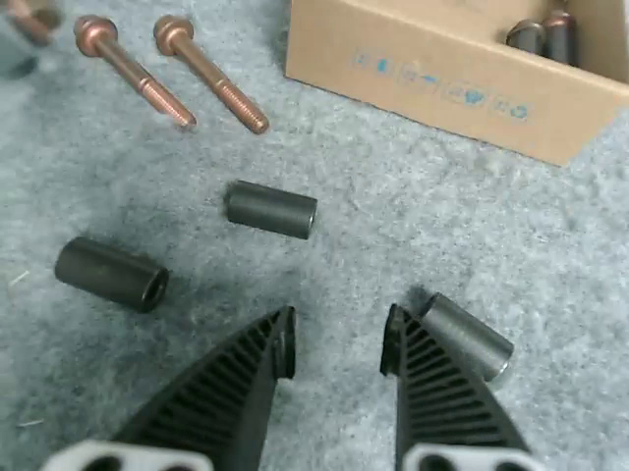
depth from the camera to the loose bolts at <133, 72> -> Roughly 205 millimetres
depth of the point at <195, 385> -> Roughly 92 millimetres
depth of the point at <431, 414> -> Roughly 88 millimetres
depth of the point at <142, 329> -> Roughly 160 millimetres
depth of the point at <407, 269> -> Roughly 188 millimetres
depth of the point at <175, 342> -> Roughly 160 millimetres
